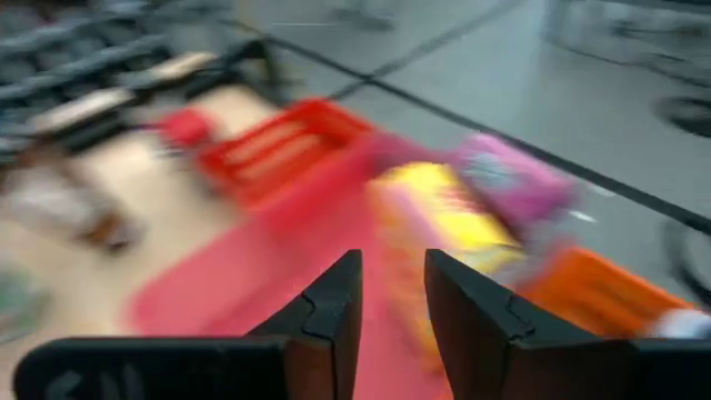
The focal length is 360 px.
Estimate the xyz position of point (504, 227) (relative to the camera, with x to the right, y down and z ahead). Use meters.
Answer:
(0.074, 0.012, 0.181)

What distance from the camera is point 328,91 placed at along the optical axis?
7.400 feet

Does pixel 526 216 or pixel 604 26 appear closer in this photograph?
pixel 526 216

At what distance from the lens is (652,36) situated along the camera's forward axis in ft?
7.21

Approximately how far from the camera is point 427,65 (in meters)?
2.32

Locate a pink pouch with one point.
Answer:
(506, 182)

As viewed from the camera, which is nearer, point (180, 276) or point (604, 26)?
point (180, 276)

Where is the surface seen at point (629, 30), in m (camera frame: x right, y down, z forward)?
(1.746, -1.110, 2.284)

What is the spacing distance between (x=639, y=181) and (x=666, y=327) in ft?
5.30

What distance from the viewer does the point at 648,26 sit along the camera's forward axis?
2.27m

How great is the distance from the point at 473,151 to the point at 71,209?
344mm

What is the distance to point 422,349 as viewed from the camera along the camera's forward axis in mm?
241

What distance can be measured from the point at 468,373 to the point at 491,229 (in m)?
0.11

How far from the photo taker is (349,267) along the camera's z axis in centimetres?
9.0

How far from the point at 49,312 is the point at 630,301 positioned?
468mm

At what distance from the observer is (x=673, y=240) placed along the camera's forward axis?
121.9cm

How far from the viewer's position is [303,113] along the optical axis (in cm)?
41.5

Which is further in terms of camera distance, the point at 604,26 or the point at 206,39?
the point at 206,39
